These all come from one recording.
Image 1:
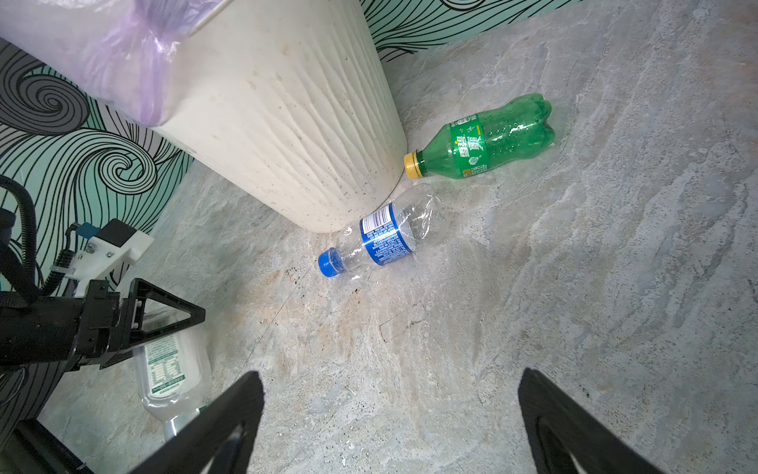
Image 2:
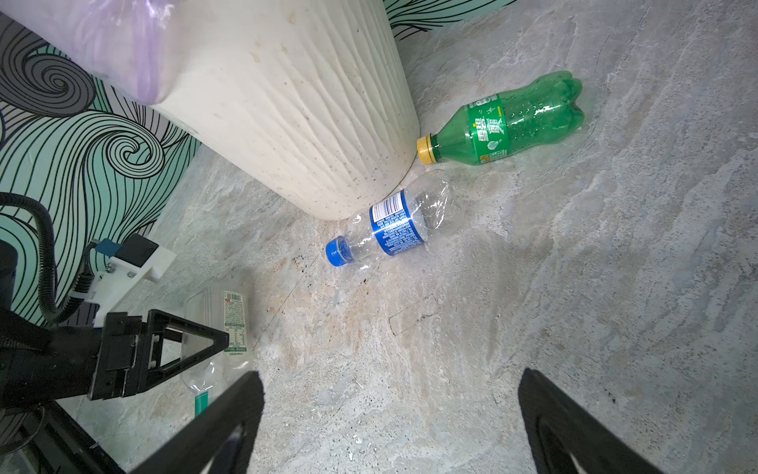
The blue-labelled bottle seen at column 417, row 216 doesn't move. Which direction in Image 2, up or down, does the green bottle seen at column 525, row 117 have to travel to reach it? Down.
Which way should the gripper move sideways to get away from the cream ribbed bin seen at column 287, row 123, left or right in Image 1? Right.
